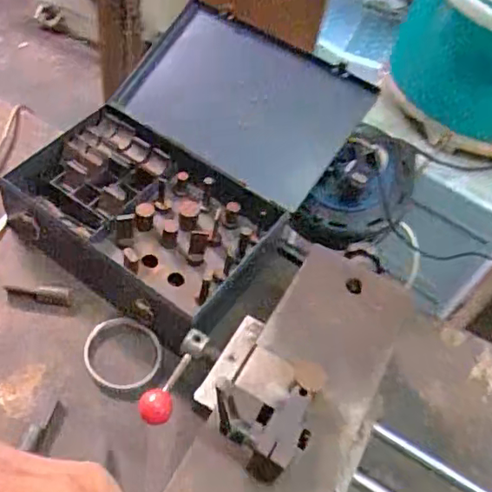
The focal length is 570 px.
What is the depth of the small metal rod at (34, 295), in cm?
64.9
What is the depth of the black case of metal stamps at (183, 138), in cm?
69.3
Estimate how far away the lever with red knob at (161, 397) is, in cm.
50.2
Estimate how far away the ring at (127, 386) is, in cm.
62.9
